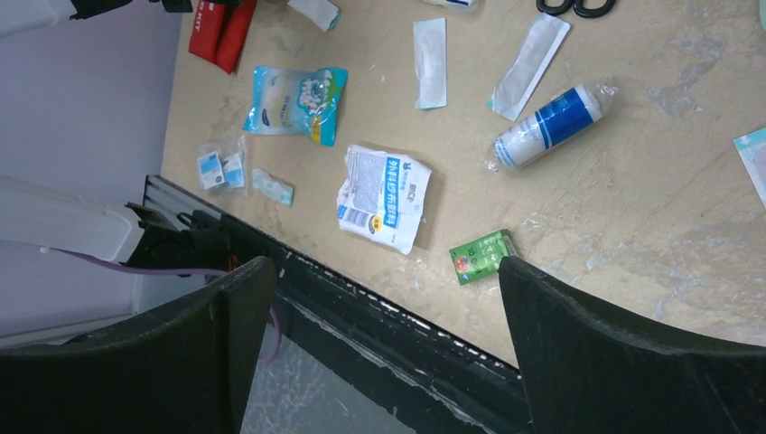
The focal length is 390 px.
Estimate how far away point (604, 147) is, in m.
0.308
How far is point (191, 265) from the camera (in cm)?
52.2
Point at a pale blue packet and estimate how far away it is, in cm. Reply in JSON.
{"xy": [296, 95], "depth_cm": 48.6}
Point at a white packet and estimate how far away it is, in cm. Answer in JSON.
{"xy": [381, 194], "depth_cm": 41.2}
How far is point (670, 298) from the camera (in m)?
0.285
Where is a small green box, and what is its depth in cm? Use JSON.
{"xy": [477, 257], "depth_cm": 35.2}
